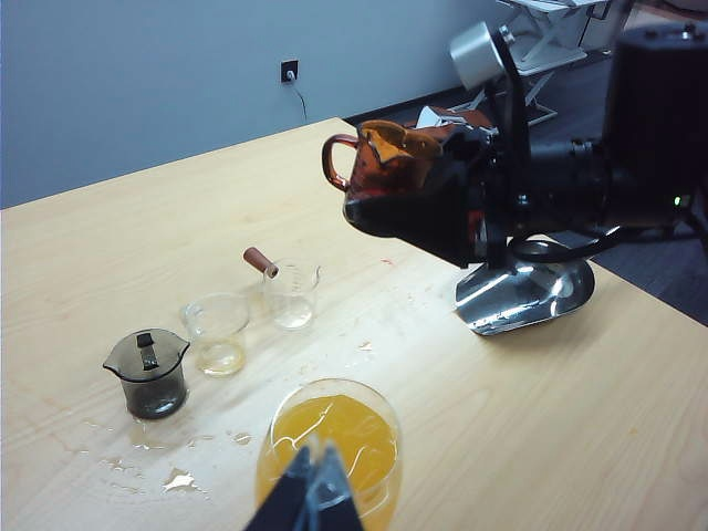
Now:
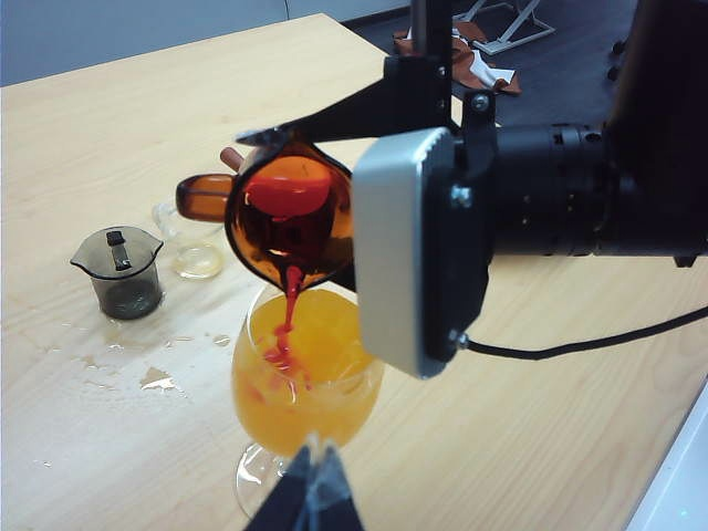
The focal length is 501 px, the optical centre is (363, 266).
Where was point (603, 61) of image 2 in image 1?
hidden
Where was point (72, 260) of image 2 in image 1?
[104, 364]
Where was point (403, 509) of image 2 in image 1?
out of view
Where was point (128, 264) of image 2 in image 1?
[156, 364]
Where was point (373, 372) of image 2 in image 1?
[390, 481]
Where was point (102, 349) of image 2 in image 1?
[128, 449]
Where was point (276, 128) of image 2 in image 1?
moved
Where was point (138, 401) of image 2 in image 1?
[162, 503]
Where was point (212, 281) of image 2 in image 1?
[235, 377]
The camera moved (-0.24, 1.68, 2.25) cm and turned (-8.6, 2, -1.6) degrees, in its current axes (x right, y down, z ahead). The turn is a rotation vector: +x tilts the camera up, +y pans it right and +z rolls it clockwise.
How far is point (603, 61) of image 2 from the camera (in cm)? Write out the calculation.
In image 1: hidden, so can't triangulate
Depth by eye ≈ 299.9 cm
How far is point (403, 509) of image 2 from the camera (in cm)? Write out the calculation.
In image 1: out of view, so can't triangulate
Depth by eye ≈ 37.4 cm
